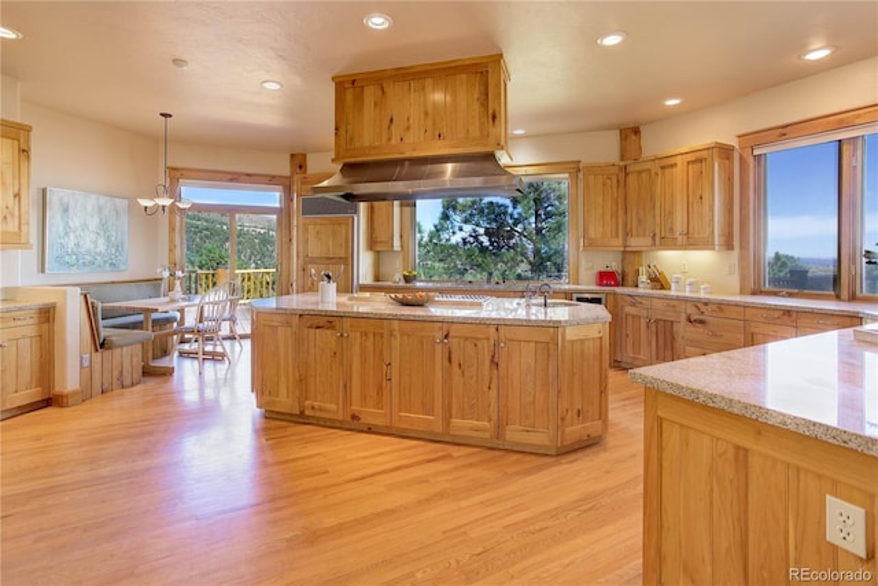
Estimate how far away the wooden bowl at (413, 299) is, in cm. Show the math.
Edges: (387, 296), (433, 296)
Actual size ≈ 34.9 cm
Apparent size = 433 − 387 = 46 px
Focal length ≈ 460 px
Distance from the camera = focal length × actual size / apparent size = 460 × 34.9 / 46 = 349.0 cm
